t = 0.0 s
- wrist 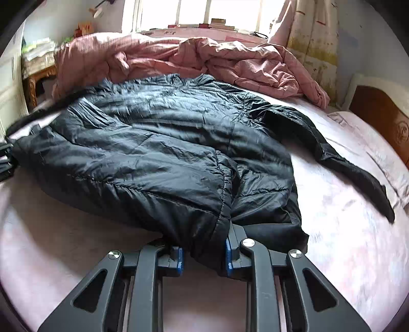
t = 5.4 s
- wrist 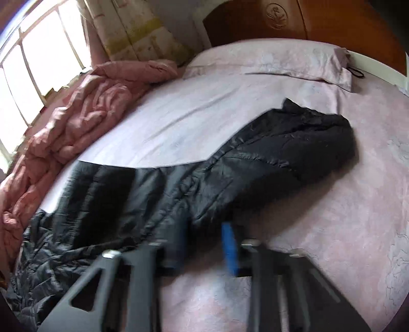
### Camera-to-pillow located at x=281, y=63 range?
29.5 cm.

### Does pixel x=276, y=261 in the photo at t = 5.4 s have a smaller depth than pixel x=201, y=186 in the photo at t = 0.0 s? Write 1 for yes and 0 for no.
1

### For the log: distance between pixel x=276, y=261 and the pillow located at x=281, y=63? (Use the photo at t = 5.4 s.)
42.8 cm.

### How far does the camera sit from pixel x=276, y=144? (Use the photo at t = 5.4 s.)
12.7 cm.

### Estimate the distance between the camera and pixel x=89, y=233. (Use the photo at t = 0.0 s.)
11.0 cm.

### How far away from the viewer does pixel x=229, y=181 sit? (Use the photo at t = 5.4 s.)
12.1 cm.

